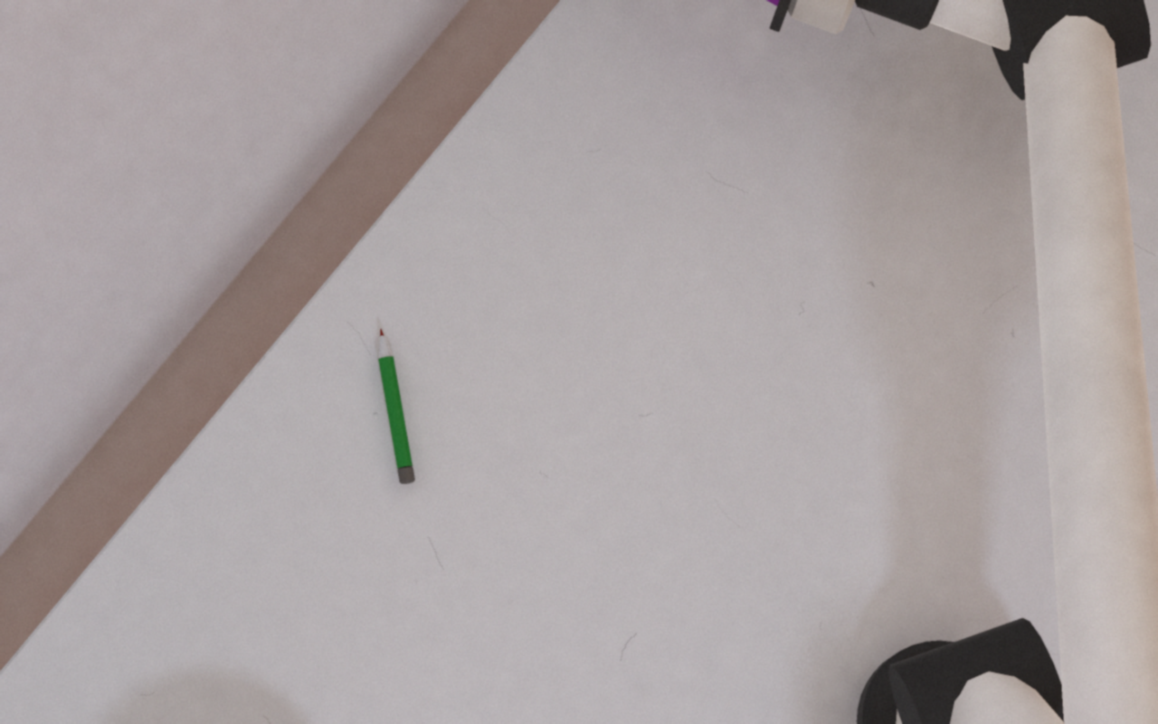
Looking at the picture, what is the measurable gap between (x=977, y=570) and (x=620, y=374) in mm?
225

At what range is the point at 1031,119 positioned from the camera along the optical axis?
54.42 inches

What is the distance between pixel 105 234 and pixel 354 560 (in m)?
0.280

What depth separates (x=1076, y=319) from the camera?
1.270m

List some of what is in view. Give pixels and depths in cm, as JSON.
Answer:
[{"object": "pen", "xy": [395, 413], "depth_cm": 146.9}]

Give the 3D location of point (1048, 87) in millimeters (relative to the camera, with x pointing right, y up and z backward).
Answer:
(244, 143, -1381)

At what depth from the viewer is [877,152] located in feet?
4.951

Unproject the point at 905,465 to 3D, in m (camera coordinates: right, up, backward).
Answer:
(0.181, -0.058, -1.475)

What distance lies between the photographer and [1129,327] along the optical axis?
126.9 cm

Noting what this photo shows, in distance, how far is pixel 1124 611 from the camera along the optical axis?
1154 mm

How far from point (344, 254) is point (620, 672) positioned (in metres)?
0.407

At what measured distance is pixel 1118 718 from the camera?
111.8cm

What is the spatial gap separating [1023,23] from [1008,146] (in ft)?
0.387

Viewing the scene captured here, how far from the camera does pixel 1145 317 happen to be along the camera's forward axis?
149.2 centimetres

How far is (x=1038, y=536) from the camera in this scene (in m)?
1.469

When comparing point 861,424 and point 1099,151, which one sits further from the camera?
point 861,424
